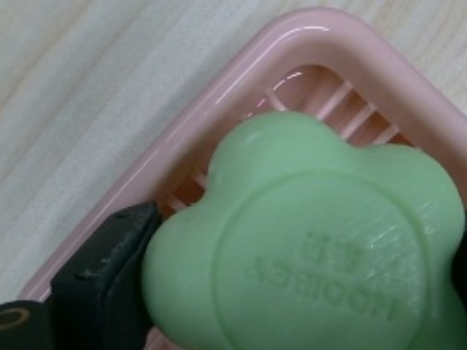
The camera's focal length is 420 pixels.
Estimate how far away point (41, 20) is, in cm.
13.3
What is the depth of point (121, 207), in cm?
9.8
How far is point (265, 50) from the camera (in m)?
0.110
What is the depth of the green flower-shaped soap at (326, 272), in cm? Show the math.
True span ≈ 5.6 cm
Edges: (144, 272), (448, 272)
Span in pixels = 448 − 144 = 304 px
Distance = focal length × true span / span in pixels = 420 × 5.6 / 304 = 7.7 cm
